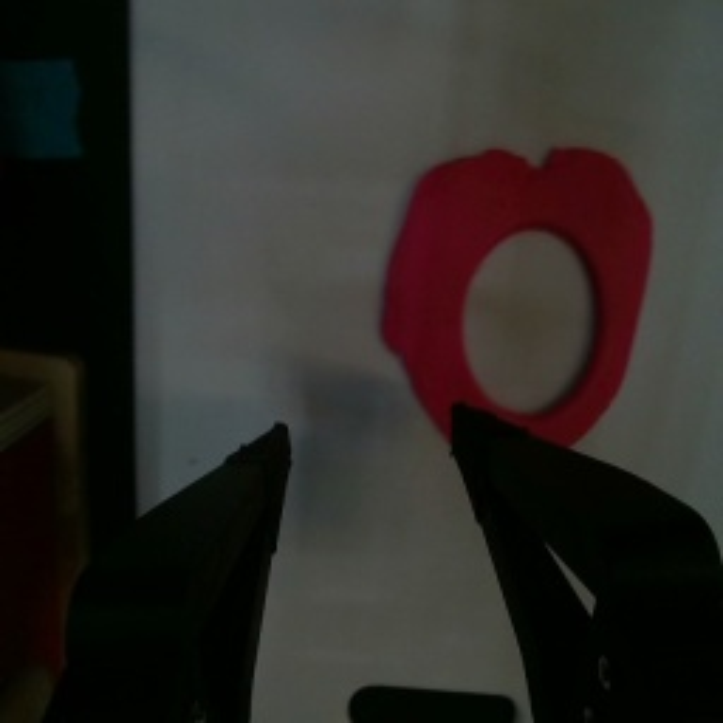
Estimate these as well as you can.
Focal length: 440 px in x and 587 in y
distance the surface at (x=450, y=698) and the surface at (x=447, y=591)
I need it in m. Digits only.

0.046

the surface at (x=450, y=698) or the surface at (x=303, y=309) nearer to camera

surface at (x=303, y=309)

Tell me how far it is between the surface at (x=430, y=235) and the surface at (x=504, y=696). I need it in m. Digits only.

0.179

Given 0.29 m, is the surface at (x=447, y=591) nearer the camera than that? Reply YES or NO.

YES.

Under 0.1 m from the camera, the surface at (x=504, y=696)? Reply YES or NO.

NO.

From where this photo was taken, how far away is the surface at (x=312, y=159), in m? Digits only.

0.178

